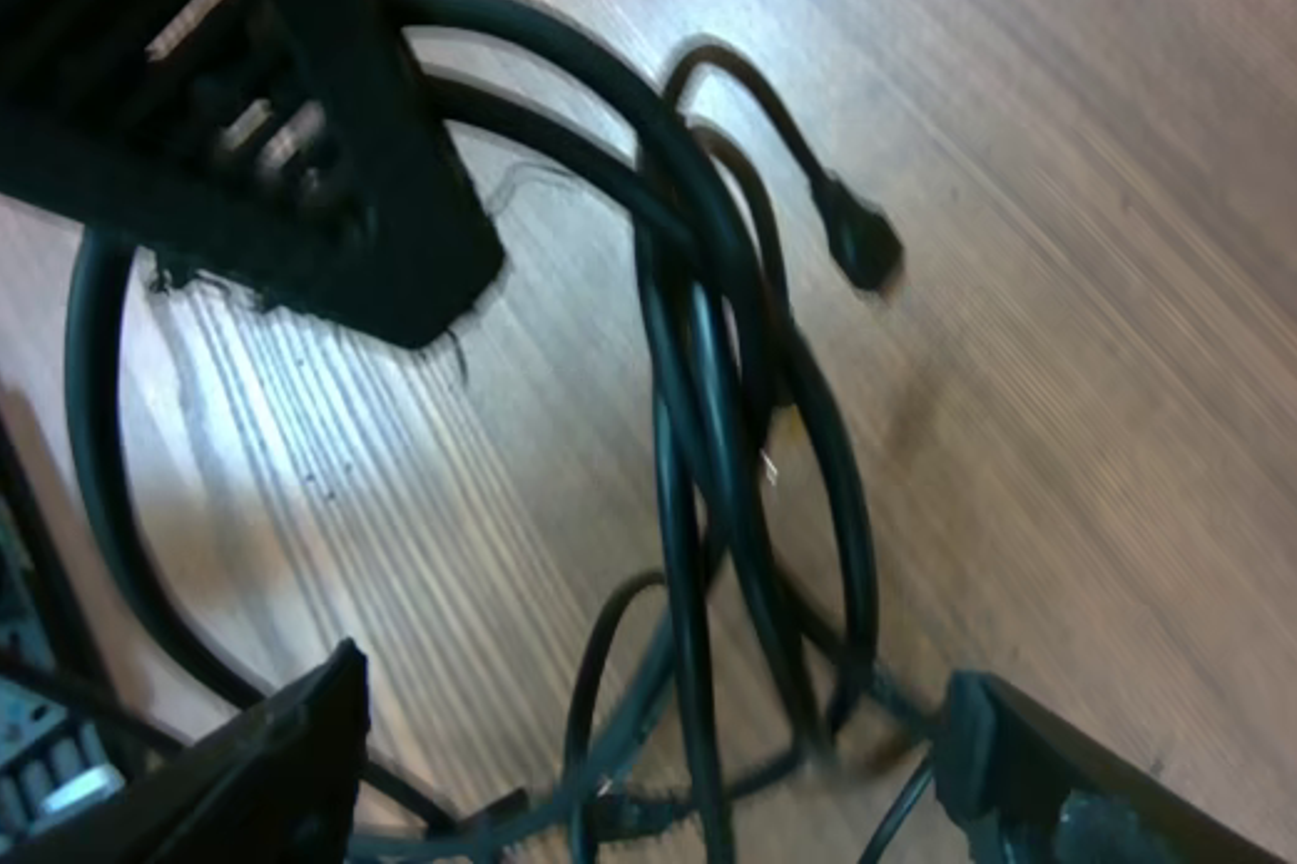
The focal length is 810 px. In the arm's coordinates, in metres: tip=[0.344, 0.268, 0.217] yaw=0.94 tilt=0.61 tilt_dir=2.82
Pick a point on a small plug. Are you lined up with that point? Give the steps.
Small plug: pixel (862, 240)
Going straight down, the gripper lands at: (787, 586)
Offset right in the image: about 0.032 m
Offset up in the image: about 0.139 m
Image right, in the arm's axes = (cos(yaw), sin(yaw)) = (cos(0.94), sin(0.94)) = (0.590, 0.808)
Image up, in the arm's axes = (-sin(yaw), cos(yaw)) = (-0.808, 0.590)
Move = offset right * image right + offset up * image up = 0.032 * (0.590, 0.808) + 0.139 * (-0.808, 0.590) = (-0.093, 0.108) m
New position = tip + move = (0.344, 0.268) + (-0.093, 0.108) = (0.251, 0.376) m
Distance to move = sqrt((-0.093)^2 + 0.108^2) = 0.143 m
Lined up (within 0.02 m)? 0.143 >= 0.02, so no
